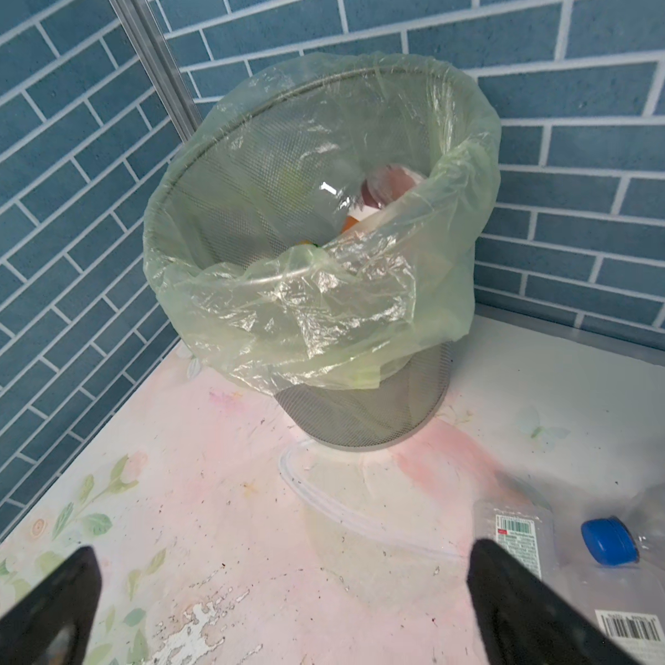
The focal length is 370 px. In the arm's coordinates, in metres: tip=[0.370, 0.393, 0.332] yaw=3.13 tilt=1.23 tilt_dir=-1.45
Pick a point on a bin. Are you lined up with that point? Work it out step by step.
Bin: at (314, 322)
Where the gripper would land if lowered vertically: below the image
Offset right in the image ≈ 0.008 m
Offset up in the image ≈ 0.116 m
Image right, in the arm's axes = (cos(yaw), sin(yaw)) = (cos(3.13), sin(3.13)) = (-1.000, 0.012)
Image up, in the arm's axes = (-sin(yaw), cos(yaw)) = (-0.012, -1.000)
Move = offset right × image right + offset up × image up = 0.008 × (-1.000, 0.012) + 0.116 × (-0.012, -1.000) = (-0.009, -0.116) m
Goal = tip + move = (0.370, 0.393) + (-0.009, -0.116) = (0.361, 0.277) m
Distance to move = √((-0.009)² + (-0.116)²) = 0.116 m
Lined up (within 0.02 m)? 0.116 ≥ 0.02, so no
